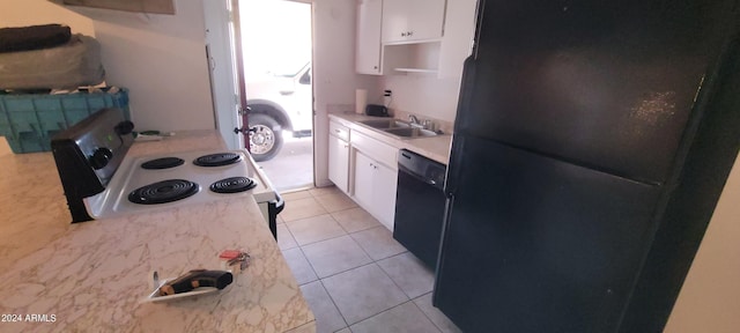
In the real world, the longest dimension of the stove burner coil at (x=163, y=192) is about 21 cm.
